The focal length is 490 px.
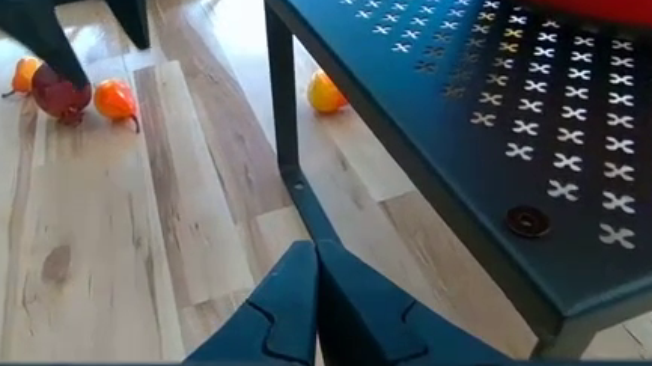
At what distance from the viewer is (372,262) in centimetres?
27.7

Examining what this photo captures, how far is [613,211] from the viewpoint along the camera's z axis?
11.8cm

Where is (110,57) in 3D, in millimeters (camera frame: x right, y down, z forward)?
(-219, -127, 475)

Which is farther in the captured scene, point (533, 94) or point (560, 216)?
point (533, 94)

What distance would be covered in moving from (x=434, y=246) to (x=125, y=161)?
0.740 feet

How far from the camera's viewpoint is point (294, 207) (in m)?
0.311

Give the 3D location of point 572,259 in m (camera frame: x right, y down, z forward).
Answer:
(0.051, 0.016, 0.109)

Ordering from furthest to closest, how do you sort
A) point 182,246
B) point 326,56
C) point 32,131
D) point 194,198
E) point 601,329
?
point 32,131 > point 194,198 > point 182,246 > point 326,56 > point 601,329

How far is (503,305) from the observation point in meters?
0.255

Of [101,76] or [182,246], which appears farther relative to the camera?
[101,76]

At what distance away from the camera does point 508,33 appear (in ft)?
0.601

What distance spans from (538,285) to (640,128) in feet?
0.210

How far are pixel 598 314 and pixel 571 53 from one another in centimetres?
10.0

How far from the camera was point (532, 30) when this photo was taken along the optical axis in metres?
0.183

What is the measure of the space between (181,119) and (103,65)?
0.470 feet

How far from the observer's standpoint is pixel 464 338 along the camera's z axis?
0.217ft

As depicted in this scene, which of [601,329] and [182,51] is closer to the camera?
[601,329]

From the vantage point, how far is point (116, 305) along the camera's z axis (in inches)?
10.28

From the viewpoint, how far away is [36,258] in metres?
0.286

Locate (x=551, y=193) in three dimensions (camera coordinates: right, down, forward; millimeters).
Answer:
(53, 2, 124)

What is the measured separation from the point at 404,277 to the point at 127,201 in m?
0.187

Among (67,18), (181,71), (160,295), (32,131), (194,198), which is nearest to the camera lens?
(160,295)

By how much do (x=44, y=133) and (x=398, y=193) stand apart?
0.289 meters
